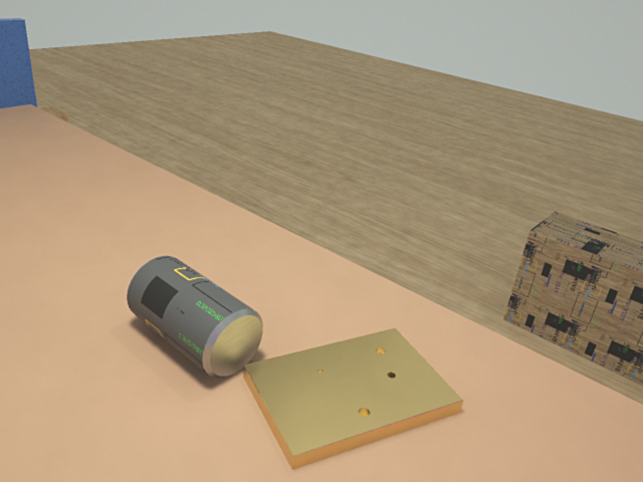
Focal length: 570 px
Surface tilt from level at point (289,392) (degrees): 0
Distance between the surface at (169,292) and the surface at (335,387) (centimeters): 16
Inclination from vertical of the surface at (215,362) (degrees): 0
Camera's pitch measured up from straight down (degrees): 62
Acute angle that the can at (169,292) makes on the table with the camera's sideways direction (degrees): 42
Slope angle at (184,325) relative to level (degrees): 62
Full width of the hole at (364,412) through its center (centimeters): 1
